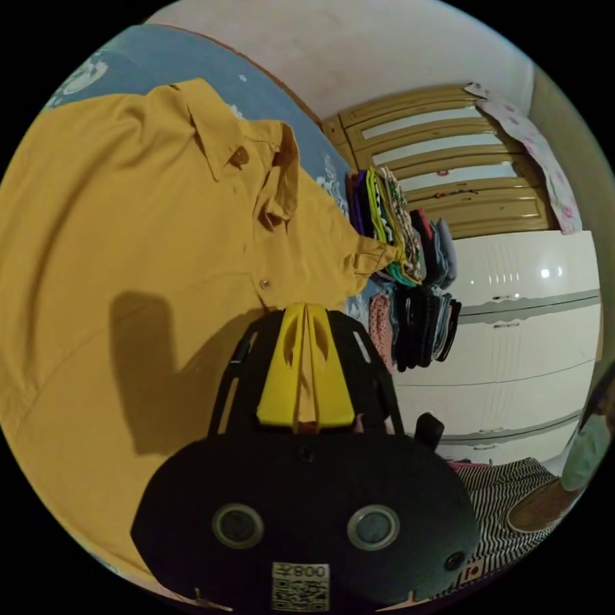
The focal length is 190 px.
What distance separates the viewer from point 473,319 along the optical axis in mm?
1183

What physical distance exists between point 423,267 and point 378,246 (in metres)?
0.637

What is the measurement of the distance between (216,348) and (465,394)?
1965mm

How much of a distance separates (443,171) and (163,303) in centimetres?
219.2

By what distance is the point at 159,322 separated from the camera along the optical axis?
0.151 meters

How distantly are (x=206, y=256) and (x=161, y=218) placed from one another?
0.070 m

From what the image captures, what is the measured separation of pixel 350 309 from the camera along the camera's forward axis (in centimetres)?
56.2

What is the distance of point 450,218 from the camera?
1.262m

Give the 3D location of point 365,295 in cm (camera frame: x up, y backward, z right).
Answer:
(4.6, -70.3, 22.1)

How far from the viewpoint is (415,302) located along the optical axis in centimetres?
102.0

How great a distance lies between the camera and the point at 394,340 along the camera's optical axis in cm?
100.6

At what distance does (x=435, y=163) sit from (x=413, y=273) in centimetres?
158.5

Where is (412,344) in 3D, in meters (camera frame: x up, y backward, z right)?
(-0.209, -0.988, 0.610)

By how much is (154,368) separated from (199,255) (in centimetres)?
13.1

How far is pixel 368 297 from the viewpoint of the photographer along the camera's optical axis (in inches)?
28.89

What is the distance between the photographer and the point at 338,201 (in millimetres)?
597

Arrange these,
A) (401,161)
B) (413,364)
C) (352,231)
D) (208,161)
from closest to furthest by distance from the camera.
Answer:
(208,161)
(352,231)
(413,364)
(401,161)

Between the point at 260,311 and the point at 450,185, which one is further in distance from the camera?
the point at 450,185

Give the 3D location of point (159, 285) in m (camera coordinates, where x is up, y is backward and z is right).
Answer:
(0.023, -0.154, -0.148)

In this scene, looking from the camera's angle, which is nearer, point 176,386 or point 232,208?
point 176,386

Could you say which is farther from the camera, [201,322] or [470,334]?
[470,334]

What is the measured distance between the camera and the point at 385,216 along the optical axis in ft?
1.996

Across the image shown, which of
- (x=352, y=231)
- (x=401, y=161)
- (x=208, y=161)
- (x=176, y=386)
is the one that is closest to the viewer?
(x=176, y=386)
